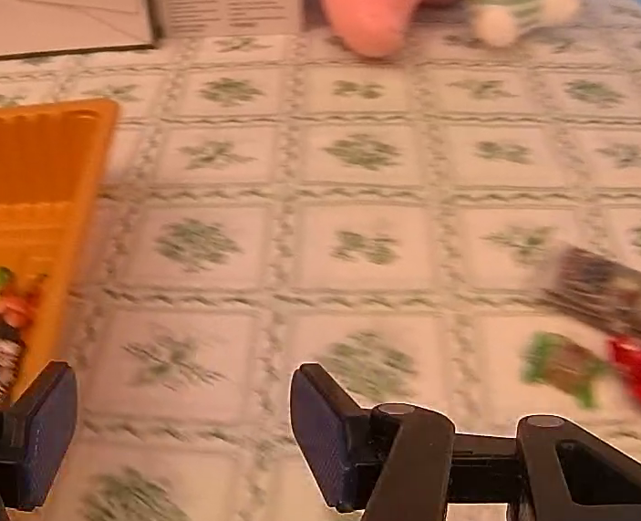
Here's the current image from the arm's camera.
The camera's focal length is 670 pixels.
Checking: how far is the spot at pixel <341, 356> from the spot at pixel <356, 370> (m)? Round it. 0.01
How far do you reckon the spot at pixel <222, 12> is from the spot at pixel <250, 185> (m)? Round it. 0.24
Range to the spot at pixel <43, 131> (m)? Round it. 0.41
between the spot at pixel <341, 356> and the spot at pixel <235, 151> which is further from camera spot at pixel <235, 151>
